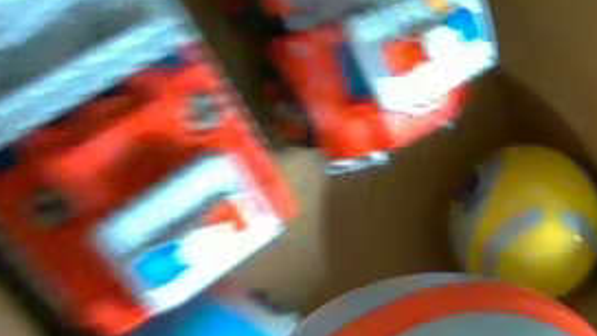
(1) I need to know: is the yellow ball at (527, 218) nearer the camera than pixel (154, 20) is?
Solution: No.
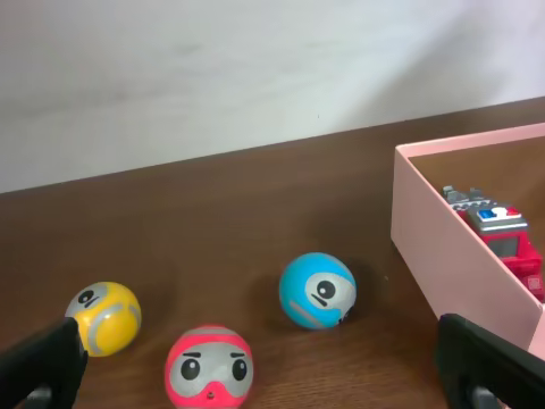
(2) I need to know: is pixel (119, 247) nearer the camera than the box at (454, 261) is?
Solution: No.
